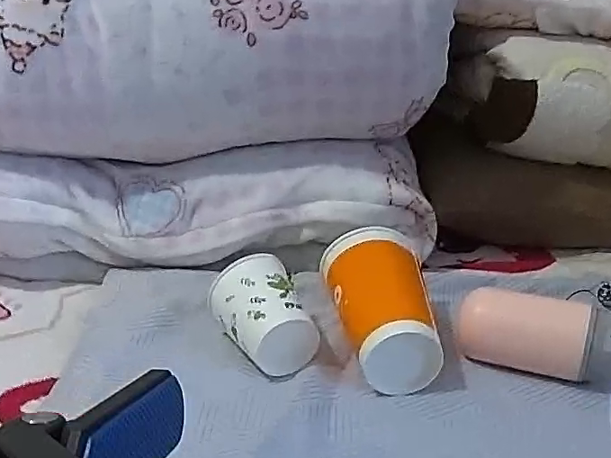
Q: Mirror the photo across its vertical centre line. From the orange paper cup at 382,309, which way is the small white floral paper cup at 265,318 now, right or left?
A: Right
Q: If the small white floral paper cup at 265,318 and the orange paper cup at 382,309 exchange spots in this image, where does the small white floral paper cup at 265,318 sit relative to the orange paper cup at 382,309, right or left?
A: Right
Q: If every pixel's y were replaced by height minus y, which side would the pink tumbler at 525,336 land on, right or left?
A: Right
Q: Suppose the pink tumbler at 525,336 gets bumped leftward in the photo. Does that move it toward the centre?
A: Yes
